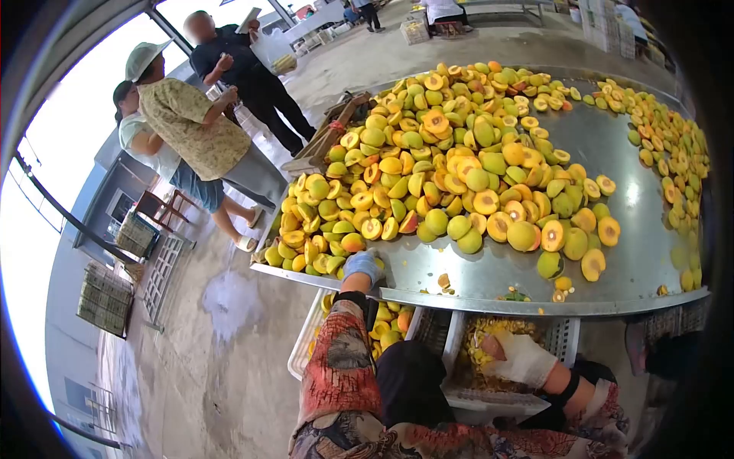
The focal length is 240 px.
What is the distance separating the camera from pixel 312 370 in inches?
10.94

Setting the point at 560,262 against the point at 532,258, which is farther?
the point at 532,258

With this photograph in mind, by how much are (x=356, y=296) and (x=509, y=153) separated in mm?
466

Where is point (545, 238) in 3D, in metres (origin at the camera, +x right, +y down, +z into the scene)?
(0.384, 0.014, 0.373)

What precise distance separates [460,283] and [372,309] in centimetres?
19.7

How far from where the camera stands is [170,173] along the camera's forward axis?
42.44 inches

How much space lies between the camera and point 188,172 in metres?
1.114

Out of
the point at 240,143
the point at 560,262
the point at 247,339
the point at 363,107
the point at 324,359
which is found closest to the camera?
the point at 324,359

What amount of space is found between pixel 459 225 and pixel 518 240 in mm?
137

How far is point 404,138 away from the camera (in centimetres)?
61.7

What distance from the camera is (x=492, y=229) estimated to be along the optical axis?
0.450 m

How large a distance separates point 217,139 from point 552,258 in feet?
3.828

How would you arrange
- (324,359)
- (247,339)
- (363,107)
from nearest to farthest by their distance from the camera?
(324,359), (363,107), (247,339)

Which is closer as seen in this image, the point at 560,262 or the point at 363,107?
the point at 560,262

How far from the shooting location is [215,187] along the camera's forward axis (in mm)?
1293

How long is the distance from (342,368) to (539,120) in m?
0.926

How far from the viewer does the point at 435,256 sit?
0.527 meters

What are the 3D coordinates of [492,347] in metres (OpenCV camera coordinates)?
(0.210, 0.182, 0.295)

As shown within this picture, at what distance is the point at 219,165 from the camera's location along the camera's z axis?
2.838 ft

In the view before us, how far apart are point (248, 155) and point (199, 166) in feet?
0.825

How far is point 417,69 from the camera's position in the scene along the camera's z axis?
6.607 ft

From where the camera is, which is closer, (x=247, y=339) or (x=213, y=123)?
(x=213, y=123)

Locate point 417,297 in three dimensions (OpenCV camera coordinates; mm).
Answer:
(118, 133, 449)
